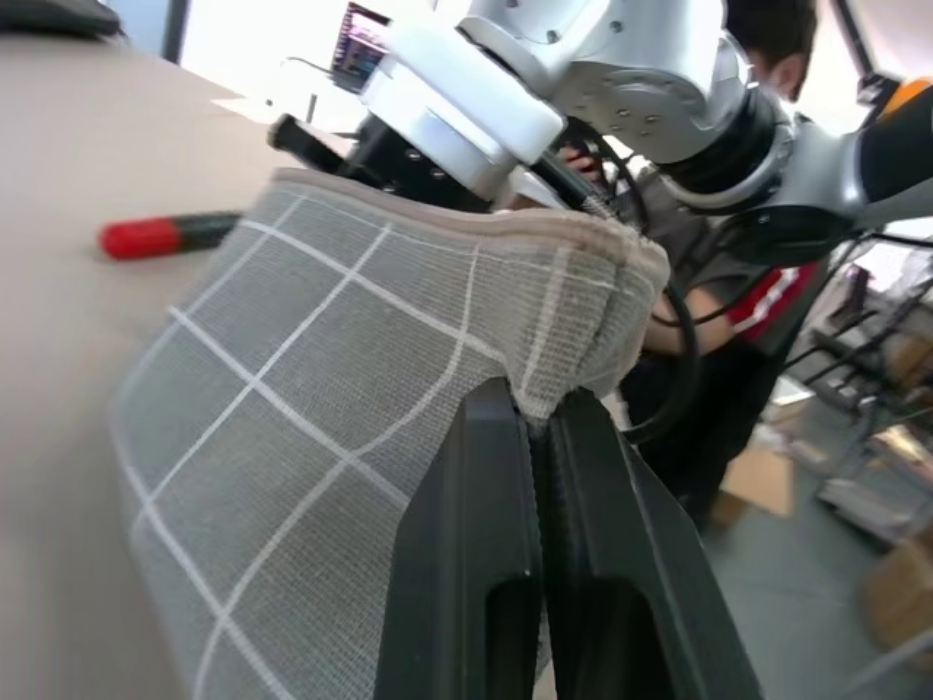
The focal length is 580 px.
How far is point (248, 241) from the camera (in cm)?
17.3
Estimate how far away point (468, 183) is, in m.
0.174
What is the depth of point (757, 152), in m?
0.288
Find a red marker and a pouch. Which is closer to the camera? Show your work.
Red marker: pixel (169, 234), depth ≈ 29.5 cm
Pouch: pixel (366, 381), depth ≈ 12.6 cm
Depths: 12.6 < 29.5
Closer to the camera: pouch
